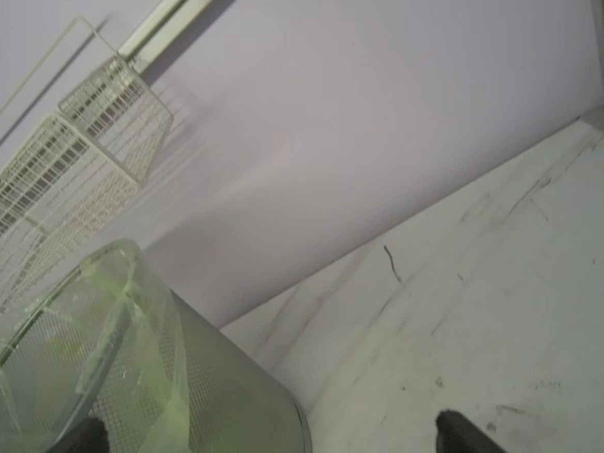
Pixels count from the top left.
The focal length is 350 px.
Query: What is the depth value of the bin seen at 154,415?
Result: It's 22.0 cm away.
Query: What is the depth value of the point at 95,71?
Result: It's 37.0 cm away.
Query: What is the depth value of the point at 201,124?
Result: It's 43.4 cm away.
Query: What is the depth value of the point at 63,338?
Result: It's 38.6 cm away.
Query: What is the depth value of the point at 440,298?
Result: It's 42.5 cm away.
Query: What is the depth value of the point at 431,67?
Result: It's 43.4 cm away.
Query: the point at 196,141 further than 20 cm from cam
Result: Yes.
